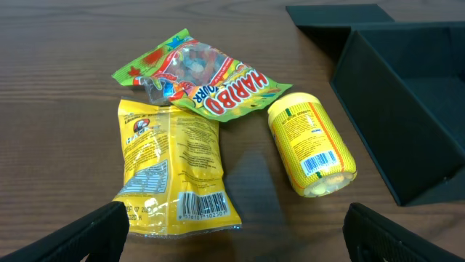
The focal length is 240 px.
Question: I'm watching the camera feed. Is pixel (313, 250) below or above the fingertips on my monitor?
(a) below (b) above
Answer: a

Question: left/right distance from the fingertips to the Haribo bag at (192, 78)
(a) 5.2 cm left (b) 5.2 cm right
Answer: a

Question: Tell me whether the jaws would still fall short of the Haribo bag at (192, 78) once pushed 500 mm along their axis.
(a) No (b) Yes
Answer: a

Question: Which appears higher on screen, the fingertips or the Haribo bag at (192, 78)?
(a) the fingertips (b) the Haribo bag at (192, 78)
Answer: b

